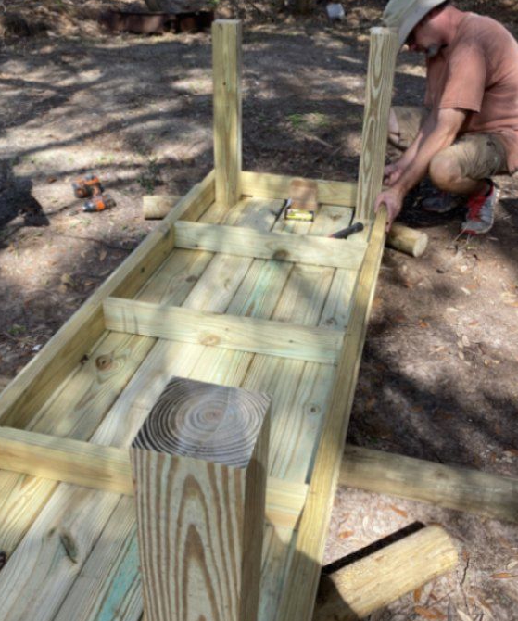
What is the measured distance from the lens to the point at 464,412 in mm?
3277

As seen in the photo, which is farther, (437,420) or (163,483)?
(437,420)

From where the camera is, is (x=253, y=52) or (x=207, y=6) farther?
(x=207, y=6)

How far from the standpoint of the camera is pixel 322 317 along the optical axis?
3.41 m

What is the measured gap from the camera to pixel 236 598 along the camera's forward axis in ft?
3.36

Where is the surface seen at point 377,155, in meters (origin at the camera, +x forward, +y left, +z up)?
(4.09, -0.78, 1.02)

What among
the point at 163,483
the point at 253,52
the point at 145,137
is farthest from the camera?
the point at 253,52

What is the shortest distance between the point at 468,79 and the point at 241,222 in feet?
5.83

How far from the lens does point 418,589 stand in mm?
2408

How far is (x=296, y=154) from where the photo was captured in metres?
6.52

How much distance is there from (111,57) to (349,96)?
14.0 ft

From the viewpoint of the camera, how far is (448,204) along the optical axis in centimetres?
528

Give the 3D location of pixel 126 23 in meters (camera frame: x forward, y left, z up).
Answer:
(11.64, 2.48, 5.36)

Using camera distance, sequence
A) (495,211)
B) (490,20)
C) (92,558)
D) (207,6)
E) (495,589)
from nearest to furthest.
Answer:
1. (92,558)
2. (495,589)
3. (490,20)
4. (495,211)
5. (207,6)

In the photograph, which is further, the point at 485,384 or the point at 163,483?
the point at 485,384

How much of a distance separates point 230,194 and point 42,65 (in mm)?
6623

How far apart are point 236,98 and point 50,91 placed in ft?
17.2

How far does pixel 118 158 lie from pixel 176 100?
6.88 feet

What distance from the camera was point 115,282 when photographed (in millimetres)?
3322

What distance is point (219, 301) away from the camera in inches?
139

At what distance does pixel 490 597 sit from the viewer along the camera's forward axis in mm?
2374

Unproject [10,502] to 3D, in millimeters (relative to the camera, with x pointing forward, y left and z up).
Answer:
(2233, 927, -717)

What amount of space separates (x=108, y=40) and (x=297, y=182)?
27.6 feet
